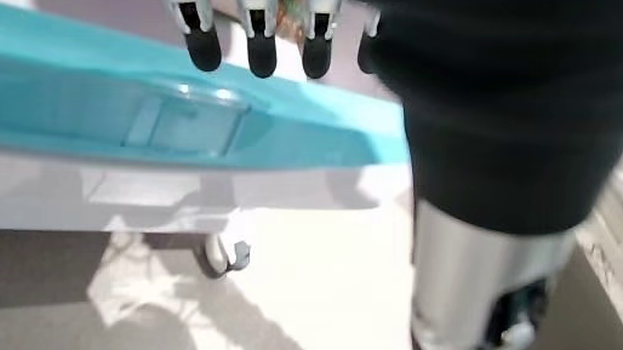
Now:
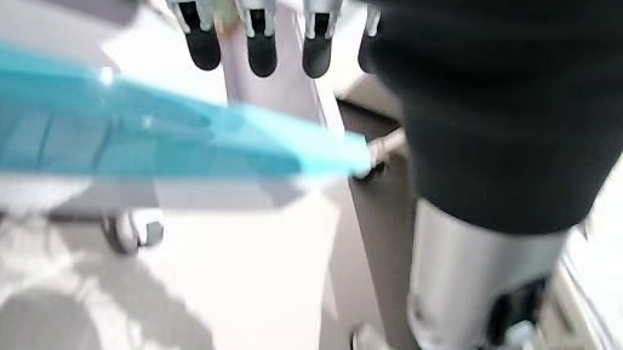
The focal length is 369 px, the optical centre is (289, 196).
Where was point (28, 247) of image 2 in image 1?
[132, 272]
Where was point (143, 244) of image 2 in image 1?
[233, 265]
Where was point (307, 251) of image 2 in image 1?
[392, 269]
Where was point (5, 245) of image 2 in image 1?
[112, 271]
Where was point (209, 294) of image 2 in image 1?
[297, 316]
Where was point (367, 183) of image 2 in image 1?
hidden
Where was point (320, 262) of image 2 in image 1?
[407, 280]
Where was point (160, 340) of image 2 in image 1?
out of view
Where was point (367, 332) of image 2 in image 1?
out of view
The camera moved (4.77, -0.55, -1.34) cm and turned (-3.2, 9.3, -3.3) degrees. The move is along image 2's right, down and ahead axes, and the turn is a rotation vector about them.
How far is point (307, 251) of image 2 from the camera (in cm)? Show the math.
Same point in image 1: (392, 269)
Lens distortion: small
Corrected for the turn = (392, 269) rotated by (3.2, -9.3, 3.3) degrees = (325, 250)
Shift in x = 325 − 307 = 18 px
Pixels from centre = 325 − 289 = 36 px
Depth = (focal length × move right − pixels from centre × move ahead) / shift = (369 × 4.77 − 36 × (-1.34)) / 18 = (1760.13 − (-48.24)) / 18 = 1808.37 / 18 = 100.5 cm
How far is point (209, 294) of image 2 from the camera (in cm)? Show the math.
Same point in image 1: (297, 316)
Lens distortion: small
Corrected for the turn = (297, 316) rotated by (3.2, -9.3, 3.3) degrees = (231, 293)
Shift in x = 231 − 209 = 22 px
Pixels from centre = 231 − 289 = -58 px
Depth = (focal length × move right − pixels from centre × move ahead) / shift = (369 × 4.77 − (-58) × (-1.34)) / 22 = (1760.13 − 77.72) / 22 = 1682.41 / 22 = 76.5 cm
